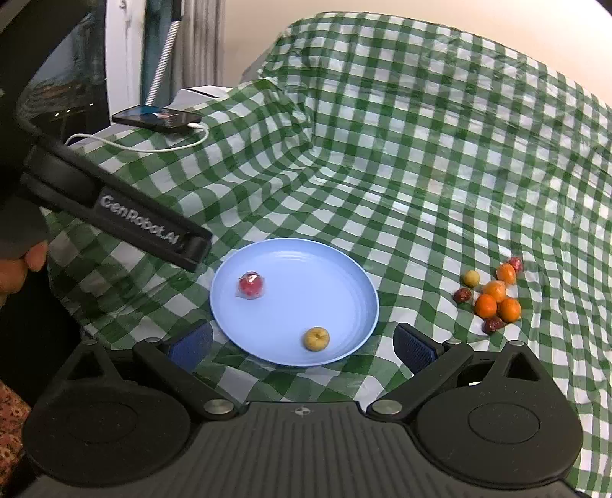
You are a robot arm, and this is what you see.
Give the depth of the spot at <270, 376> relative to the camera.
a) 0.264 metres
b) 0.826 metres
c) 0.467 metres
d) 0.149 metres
a) 0.264 metres
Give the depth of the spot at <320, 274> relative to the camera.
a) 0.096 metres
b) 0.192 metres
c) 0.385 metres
c) 0.385 metres
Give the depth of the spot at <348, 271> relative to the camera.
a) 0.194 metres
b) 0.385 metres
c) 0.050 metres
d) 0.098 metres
b) 0.385 metres
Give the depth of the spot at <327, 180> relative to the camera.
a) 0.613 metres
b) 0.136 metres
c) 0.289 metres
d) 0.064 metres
a) 0.613 metres
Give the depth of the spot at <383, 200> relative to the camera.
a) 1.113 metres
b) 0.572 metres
b) 0.572 metres
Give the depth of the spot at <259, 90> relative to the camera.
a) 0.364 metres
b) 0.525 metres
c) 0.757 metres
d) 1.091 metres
b) 0.525 metres
